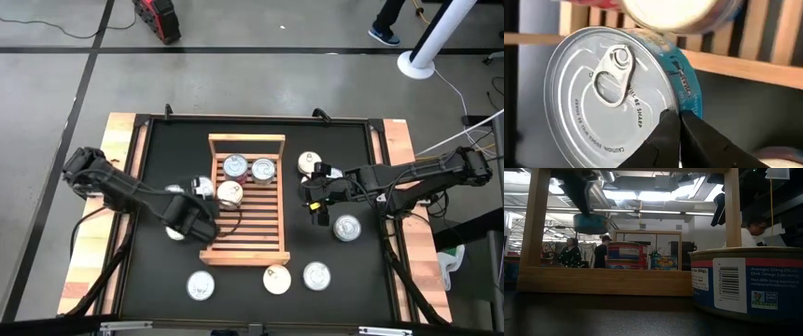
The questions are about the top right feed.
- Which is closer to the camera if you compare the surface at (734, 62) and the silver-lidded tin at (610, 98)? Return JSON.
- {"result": "silver-lidded tin at (610, 98)"}
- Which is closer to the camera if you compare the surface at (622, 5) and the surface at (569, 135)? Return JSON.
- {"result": "surface at (569, 135)"}
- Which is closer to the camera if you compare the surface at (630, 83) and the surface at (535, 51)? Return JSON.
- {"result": "surface at (630, 83)"}
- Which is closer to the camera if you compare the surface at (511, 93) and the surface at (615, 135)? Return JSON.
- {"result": "surface at (615, 135)"}
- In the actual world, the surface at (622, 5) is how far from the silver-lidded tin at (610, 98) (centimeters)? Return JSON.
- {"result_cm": 8.7}
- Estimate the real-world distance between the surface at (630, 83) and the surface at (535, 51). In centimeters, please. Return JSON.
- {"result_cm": 31.5}
